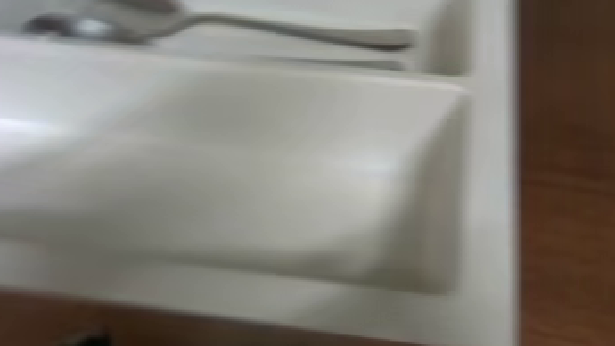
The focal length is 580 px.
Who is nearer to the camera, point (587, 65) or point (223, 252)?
Point (223, 252)
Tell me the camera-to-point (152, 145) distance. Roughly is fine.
~29 cm
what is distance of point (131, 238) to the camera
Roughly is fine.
~26 cm
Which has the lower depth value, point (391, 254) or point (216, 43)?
Point (391, 254)
